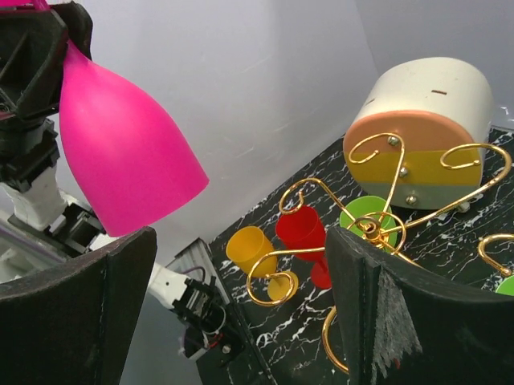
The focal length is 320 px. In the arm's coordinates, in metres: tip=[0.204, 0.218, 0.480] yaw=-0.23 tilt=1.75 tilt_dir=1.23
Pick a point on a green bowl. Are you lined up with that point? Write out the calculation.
Green bowl: at (365, 204)
Spot straight below the gripper: below the image
Error right in the image ~ 0.060 m
Error up in the image ~ 0.297 m
Image right, in the arm's axes = (cos(yaw), sin(yaw)) = (cos(-0.23), sin(-0.23)) = (0.974, -0.228)
Image up, in the arm's axes = (-sin(yaw), cos(yaw)) = (0.228, 0.974)
Move = error right * image right + error up * image up = 0.060 * (0.974, -0.228) + 0.297 * (0.228, 0.974) = (0.126, 0.276) m
Goal = tip + move = (0.204, 0.218) + (0.126, 0.276) = (0.330, 0.494) m
Distance to move = sqrt(0.126**2 + 0.276**2) = 0.303 m
Lined up (within 0.02 m)? 0.303 >= 0.02, so no
